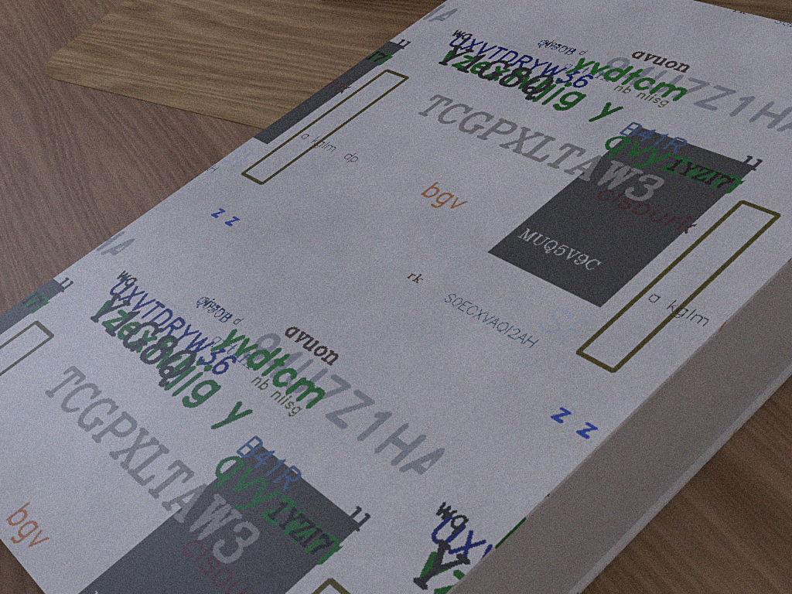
Report the depth value at the spot at pixel (762, 11). Answer in centimetres. Answer in a sentence.
It's about 37.4cm away.
Report the depth value at the spot at pixel (404, 539). Answer in centimetres. Answer in a sentence.
It's about 21.5cm away.
Report the depth value at the spot at pixel (574, 374). Answer in centimetres. Answer in a sentence.
It's about 23.4cm away.
Report the depth value at the spot at pixel (237, 136). Answer in centimetres. Answer in a sentence.
It's about 40.6cm away.
Report the depth value at the spot at pixel (549, 499). Answer in centimetres. Answer in a sentence.
It's about 21.8cm away.
